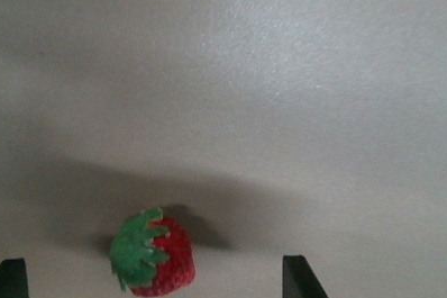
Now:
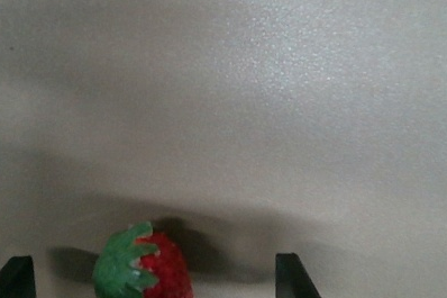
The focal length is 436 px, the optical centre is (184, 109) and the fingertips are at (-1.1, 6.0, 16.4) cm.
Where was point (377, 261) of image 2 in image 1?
[365, 243]
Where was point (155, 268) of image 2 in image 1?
[166, 247]
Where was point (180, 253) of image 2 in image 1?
[186, 234]
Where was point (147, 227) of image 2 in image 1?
[158, 212]
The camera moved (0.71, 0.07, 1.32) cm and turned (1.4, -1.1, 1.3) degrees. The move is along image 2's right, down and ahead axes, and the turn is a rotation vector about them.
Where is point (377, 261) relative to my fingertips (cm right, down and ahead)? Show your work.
Match in image 1: (365, 243)
Lens distortion: small
Corrected for the turn = (365, 243) rotated by (-1.4, 1.1, -1.3) degrees = (380, 252)
Parallax in y = 252 - 261 = -9 px, too small to triangulate
Estimated depth ≈ 16.1 cm
Right of the camera = (x - centre x) * depth / focal length = (377 - 184) * 16.1 / 436 = 7.1 cm
Down from the camera = (y - centre y) * depth / focal length = (261 - 109) * 16.1 / 436 = 5.6 cm
From the fingertips = (right, down, depth) - fingertips = (7.1, 5.6, 16.1) - (-1.1, 6.0, 16.4) = (8.2, -0.4, -0.3) cm
Between the fingers? no
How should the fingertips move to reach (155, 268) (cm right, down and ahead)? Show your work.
Match in image 1: (166, 247)
Lens distortion: small
Corrected for the turn = (166, 247) rotated by (-1.4, 1.1, -1.3) degrees = (178, 259)
Parallax in x = 178 - 155 = 23 px
Pixels from centre = 178 - 184 = -6 px
Depth = (focal length * move right - pixels from centre * move ahead) / parallax = (436 * 0.71 - (-6) * 1.32) / 23 = (309.56 - (-7.92)) / 23 = 317.48 / 23 = 13.8 cm
Right of the camera = (x - centre x) * depth / focal length = (155 - 184) * 13.8 / 436 = -0.9 cm
Down from the camera = (y - centre y) * depth / focal length = (268 - 109) * 13.8 / 436 = 5.0 cm
From the fingertips = (right, down, depth) - fingertips = (-0.9, 5.0, 13.8) - (-1.1, 6.0, 16.4) = (0.2, -1.0, -2.6) cm
Between the fingers? maybe
